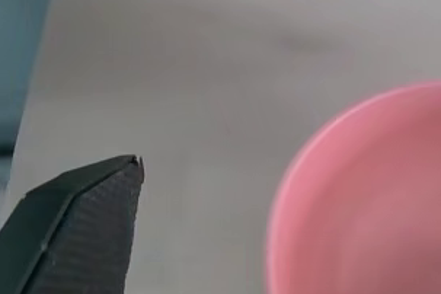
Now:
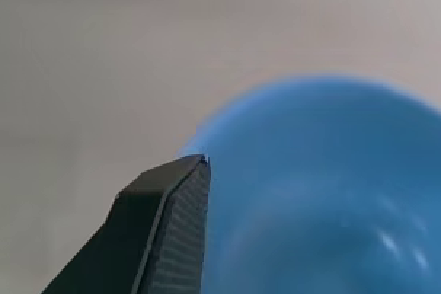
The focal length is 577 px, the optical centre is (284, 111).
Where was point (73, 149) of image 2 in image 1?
[179, 170]
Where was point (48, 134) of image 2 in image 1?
[155, 161]
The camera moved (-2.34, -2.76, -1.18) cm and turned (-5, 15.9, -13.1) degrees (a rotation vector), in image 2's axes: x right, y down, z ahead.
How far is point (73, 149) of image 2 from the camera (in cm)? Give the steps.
Same point in image 1: (179, 170)
Lens distortion: small
With the camera's turn undone = (179, 170) rotated by (5, -15.9, 13.1) degrees = (-4, 76)
Shift in x = -4 - 73 = -77 px
Pixels from centre = -4 - 284 = -288 px
Depth = (focal length * move right - pixels from centre * move ahead) / shift = (577 * (-2.34) - (-288) * (-1.18)) / (-77) = (-1350.18 - 339.84) / (-77) = -1690.02 / (-77) = 21.9 cm
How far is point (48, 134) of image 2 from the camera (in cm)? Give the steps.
Same point in image 1: (155, 161)
Lens distortion: small
With the camera's turn undone = (155, 161) rotated by (5, -15.9, 13.1) degrees = (-31, 60)
Shift in x = -31 - 48 = -79 px
Pixels from centre = -31 - 284 = -315 px
Depth = (focal length * move right - pixels from centre * move ahead) / shift = (577 * (-2.34) - (-315) * (-1.18)) / (-79) = (-1350.18 - 371.7) / (-79) = -1721.88 / (-79) = 21.8 cm
